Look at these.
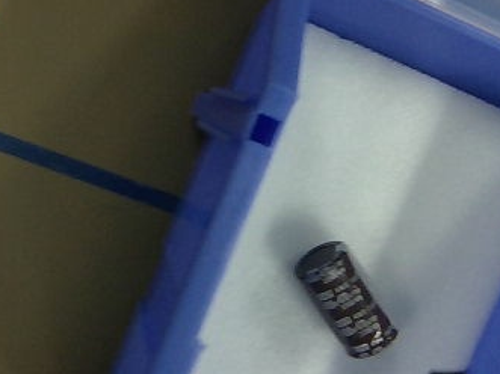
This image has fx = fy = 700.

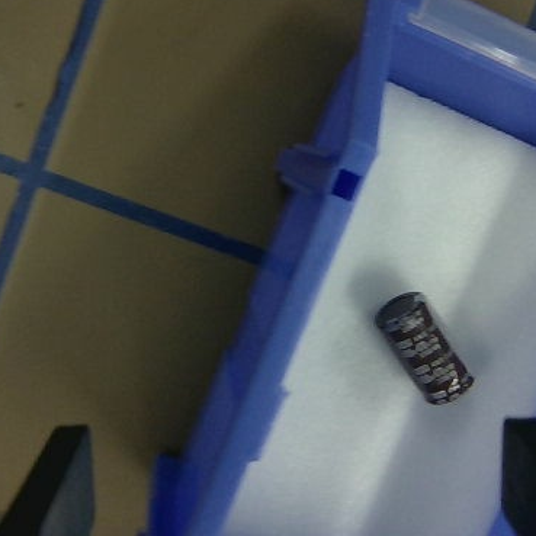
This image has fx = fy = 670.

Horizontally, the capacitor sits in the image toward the right.
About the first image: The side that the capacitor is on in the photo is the right.
